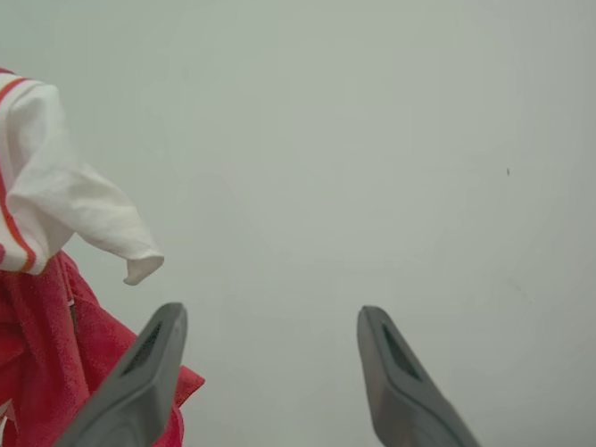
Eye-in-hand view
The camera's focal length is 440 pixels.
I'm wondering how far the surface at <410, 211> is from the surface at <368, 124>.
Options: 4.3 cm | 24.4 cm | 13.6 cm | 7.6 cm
13.6 cm
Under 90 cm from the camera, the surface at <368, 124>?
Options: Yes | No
Yes
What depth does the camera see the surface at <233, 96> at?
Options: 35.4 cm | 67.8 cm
67.8 cm
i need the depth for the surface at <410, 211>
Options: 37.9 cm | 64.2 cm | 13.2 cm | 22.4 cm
64.2 cm
